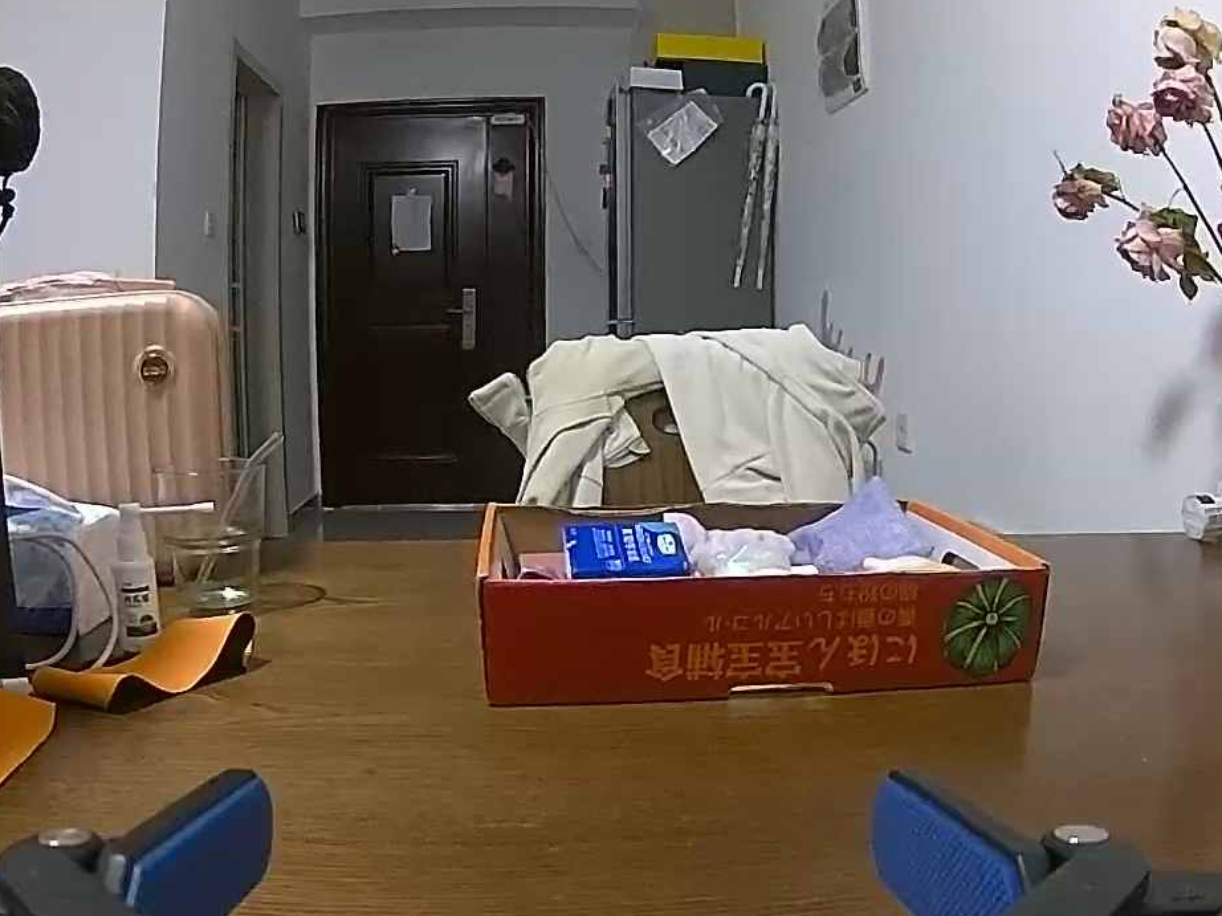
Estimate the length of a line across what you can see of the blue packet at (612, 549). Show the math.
Real span ≈ 7.4 cm
Endpoints: (566, 551), (683, 548)
Span in pixels = √((683 − 566)² + (551 − 548)²) = 117 px
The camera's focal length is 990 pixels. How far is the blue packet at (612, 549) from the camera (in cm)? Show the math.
Depth = focal length × real span ÷ span in pixels = 990 × 7.4 ÷ 117 = 62.6 cm
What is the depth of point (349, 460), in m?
5.045
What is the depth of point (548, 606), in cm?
51.5
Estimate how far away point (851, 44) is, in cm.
228.6
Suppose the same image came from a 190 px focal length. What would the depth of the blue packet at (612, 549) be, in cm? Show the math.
Depth = focal length × real span ÷ span in pixels = 190 × 7.4 ÷ 117 = 12.0 cm
